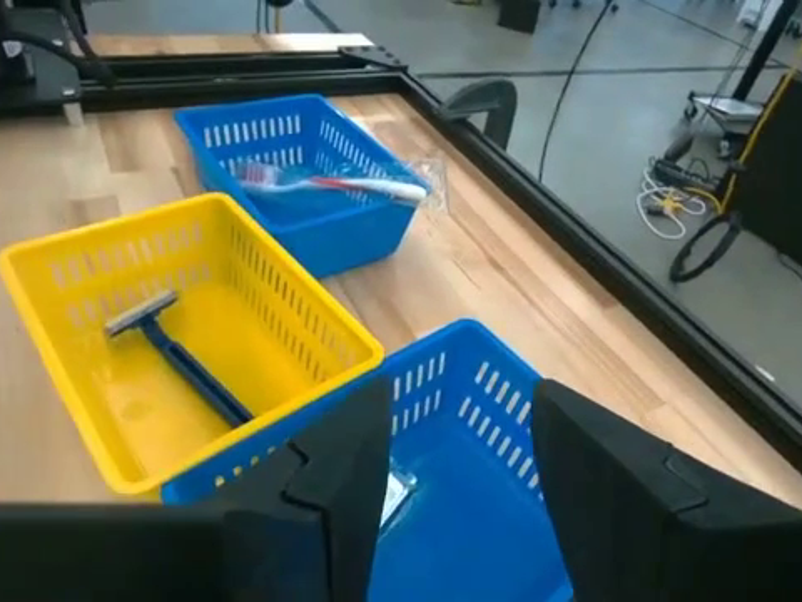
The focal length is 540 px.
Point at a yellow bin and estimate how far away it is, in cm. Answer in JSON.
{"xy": [176, 336], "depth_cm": 29.3}
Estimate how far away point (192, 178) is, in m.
0.409
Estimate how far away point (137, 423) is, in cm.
25.5
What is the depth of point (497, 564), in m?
0.234
